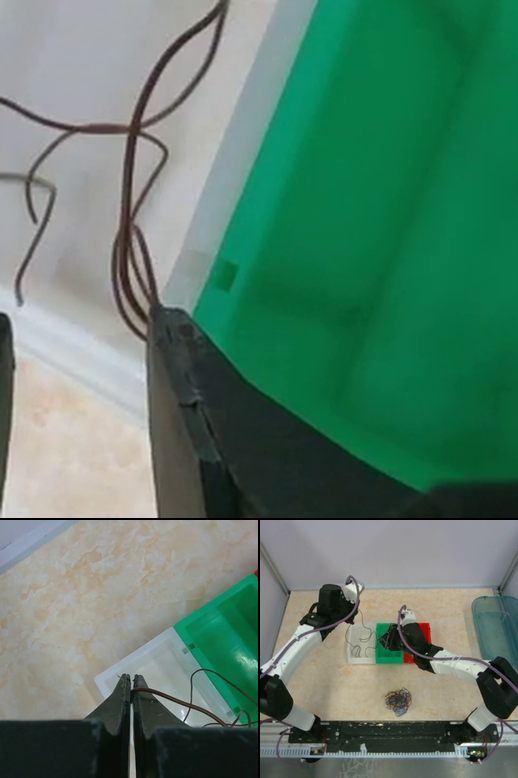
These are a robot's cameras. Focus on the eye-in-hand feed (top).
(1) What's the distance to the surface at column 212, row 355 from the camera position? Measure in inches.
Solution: ~4.7 inches.
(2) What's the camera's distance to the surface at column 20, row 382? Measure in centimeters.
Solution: ~34.8 centimeters.
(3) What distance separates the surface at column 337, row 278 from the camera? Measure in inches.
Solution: ~10.3 inches.
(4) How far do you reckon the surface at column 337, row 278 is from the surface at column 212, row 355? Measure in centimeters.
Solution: ~14.5 centimeters.
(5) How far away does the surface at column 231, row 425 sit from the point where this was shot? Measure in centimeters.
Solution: ~9.6 centimeters.
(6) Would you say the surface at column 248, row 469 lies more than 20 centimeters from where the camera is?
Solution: No.
